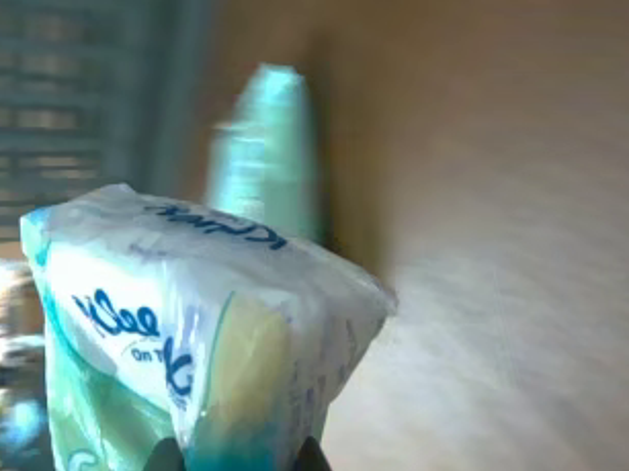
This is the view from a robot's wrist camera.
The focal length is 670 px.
Tell me: pixel 611,46 or pixel 511,351, which is nearer the camera?
pixel 611,46
Tell me: pixel 586,238 or pixel 433,455, which is nearer the camera?
pixel 586,238
Tell me: pixel 484,345 or pixel 402,101, which is nearer the camera?
pixel 484,345
Check whether the distance from the camera to pixel 513,318 exceeds 0.1 m. Return a boolean.
true
